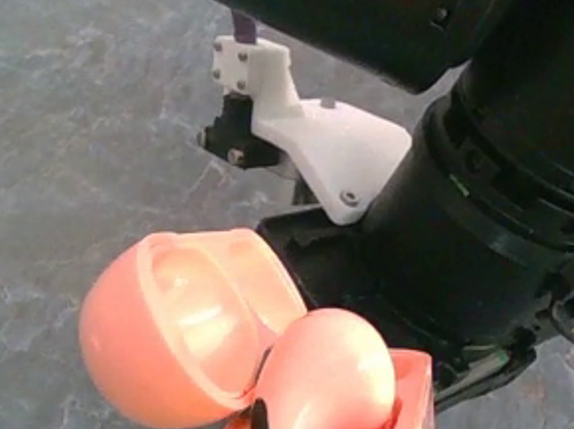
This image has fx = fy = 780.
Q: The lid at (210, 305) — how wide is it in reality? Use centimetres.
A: approximately 2.0 centimetres
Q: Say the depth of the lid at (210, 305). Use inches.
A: approximately 3.6 inches
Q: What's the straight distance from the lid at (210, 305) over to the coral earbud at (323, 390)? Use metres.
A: approximately 0.018 metres
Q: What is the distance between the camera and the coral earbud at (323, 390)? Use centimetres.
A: approximately 8.0 centimetres
